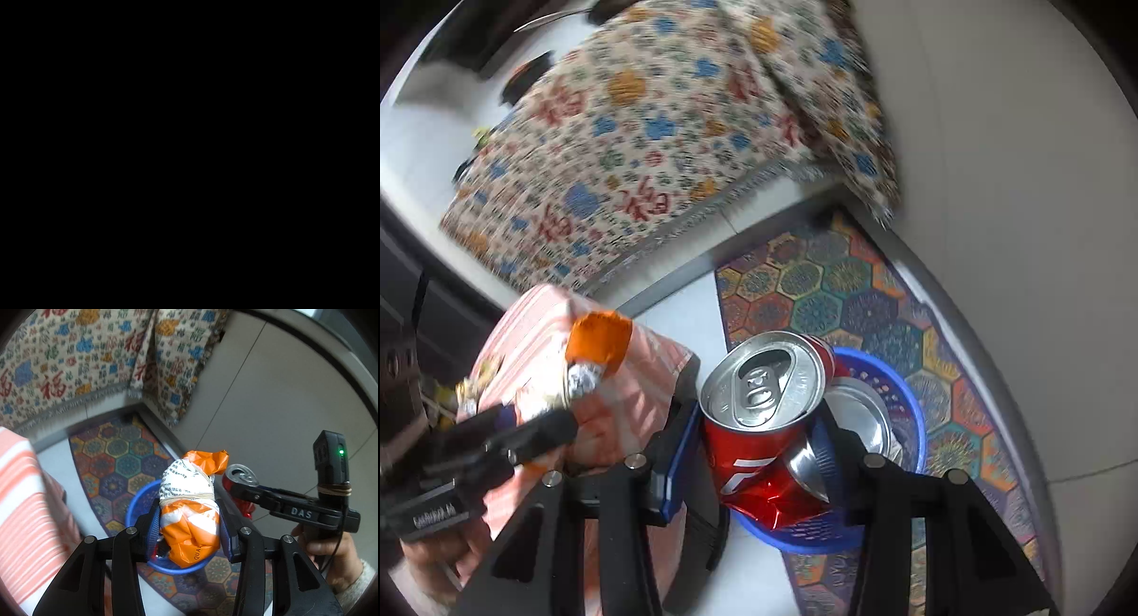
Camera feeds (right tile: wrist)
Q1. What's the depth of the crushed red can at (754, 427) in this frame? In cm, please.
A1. 9.8 centimeters

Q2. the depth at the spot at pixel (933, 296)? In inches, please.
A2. 22.1 inches

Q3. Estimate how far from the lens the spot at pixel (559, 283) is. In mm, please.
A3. 760 millimeters

